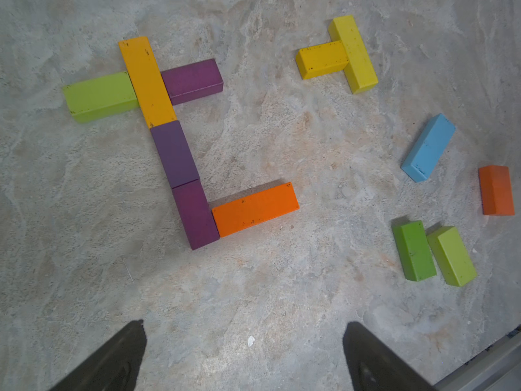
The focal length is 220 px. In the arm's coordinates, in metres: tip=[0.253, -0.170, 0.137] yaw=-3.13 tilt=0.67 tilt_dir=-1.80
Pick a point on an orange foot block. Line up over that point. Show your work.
Orange foot block: pixel (268, 204)
Spot straight below the gripper: (223, 283)
Error right in the picture ~ 0.043 m
Error up in the picture ~ 0.072 m
Picture right, in the arm's axes = (cos(yaw), sin(yaw)) = (cos(-3.13), sin(-3.13)) = (-1.000, -0.012)
Picture up, in the arm's axes = (-sin(yaw), cos(yaw)) = (0.012, -1.000)
Move = error right * picture right + error up * picture up = 0.043 * (-1.000, -0.012) + 0.072 * (0.012, -1.000) = (-0.042, -0.073) m
New position = tip + move = (0.253, -0.170) + (-0.042, -0.073) = (0.211, -0.243) m
Distance to move = sqrt((-0.042)**2 + (-0.073)**2) = 0.084 m
Already lined up (within 0.02 m)? 0.084 >= 0.02, so no
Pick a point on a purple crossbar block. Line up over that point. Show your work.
Purple crossbar block: pixel (197, 217)
Spot straight below the gripper: (223, 283)
Error right in the picture ~ -0.026 m
Error up in the picture ~ 0.058 m
Picture right, in the arm's axes = (cos(yaw), sin(yaw)) = (cos(-3.13), sin(-3.13)) = (-1.000, -0.012)
Picture up, in the arm's axes = (-sin(yaw), cos(yaw)) = (0.012, -1.000)
Move = error right * picture right + error up * picture up = -0.026 * (-1.000, -0.012) + 0.058 * (0.012, -1.000) = (0.027, -0.058) m
New position = tip + move = (0.253, -0.170) + (0.027, -0.058) = (0.280, -0.228) m
Distance to move = sqrt(0.027**2 + (-0.058)**2) = 0.064 m
Already lined up (within 0.02 m)? 0.064 >= 0.02, so no
